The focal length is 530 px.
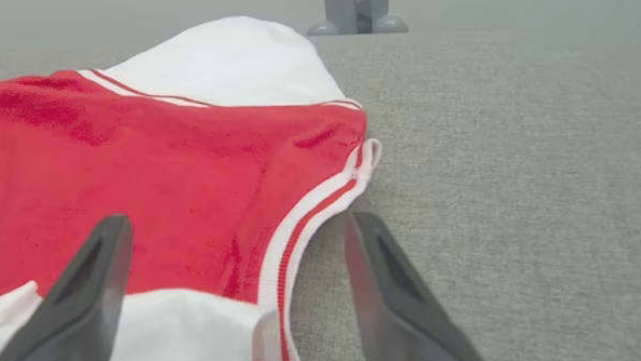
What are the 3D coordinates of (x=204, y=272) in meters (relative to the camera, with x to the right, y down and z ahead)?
(-0.040, 0.032, 0.181)

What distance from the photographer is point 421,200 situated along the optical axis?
0.690 feet

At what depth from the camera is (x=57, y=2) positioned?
2.103 ft

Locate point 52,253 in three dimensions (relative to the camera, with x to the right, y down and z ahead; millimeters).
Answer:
(-103, 28, 191)

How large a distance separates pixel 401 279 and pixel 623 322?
0.108 m

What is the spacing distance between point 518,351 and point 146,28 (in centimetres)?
61.0

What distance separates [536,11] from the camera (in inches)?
23.54

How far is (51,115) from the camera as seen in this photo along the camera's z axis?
10.11 inches

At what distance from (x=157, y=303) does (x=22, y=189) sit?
129mm

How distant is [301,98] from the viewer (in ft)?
0.882

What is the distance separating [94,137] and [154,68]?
0.058 meters

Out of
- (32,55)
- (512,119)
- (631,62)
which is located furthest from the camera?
(32,55)

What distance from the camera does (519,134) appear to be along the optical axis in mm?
241

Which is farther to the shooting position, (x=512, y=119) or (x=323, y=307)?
(x=512, y=119)

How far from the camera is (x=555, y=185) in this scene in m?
0.215

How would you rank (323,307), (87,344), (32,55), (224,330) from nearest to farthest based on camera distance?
(87,344) → (224,330) → (323,307) → (32,55)

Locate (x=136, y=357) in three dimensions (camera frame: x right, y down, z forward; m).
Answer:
(-0.048, 0.046, 0.133)

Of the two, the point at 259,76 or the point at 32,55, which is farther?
the point at 32,55

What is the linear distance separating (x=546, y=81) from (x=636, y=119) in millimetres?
43

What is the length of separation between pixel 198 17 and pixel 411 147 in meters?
0.481

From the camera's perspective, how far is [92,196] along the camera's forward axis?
0.708 feet

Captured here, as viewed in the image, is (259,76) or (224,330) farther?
(259,76)

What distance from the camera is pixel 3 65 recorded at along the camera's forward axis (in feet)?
1.144
